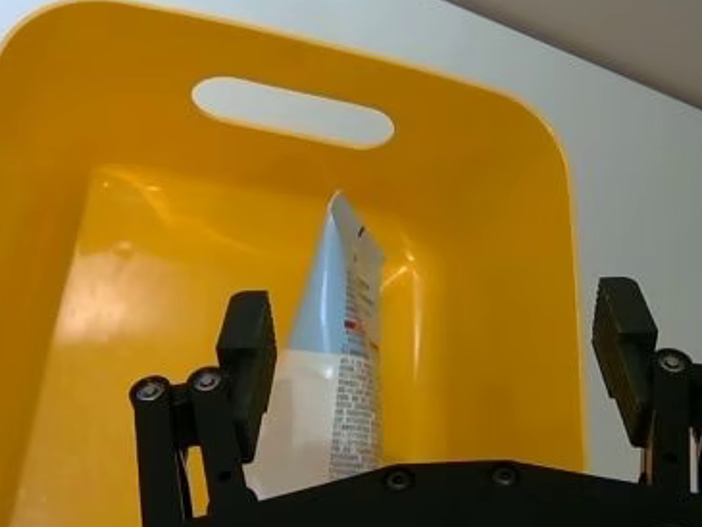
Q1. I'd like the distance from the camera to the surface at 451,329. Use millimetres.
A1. Roughly 351 mm.

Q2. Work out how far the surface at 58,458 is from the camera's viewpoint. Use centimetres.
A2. I'd estimate 30.4 cm.

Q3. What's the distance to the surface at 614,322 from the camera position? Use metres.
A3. It's about 0.161 m away.

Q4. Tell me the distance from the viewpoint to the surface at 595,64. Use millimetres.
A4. Close to 424 mm.

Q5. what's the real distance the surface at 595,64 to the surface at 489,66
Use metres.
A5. Looks like 0.068 m.

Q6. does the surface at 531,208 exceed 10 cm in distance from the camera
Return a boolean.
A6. true

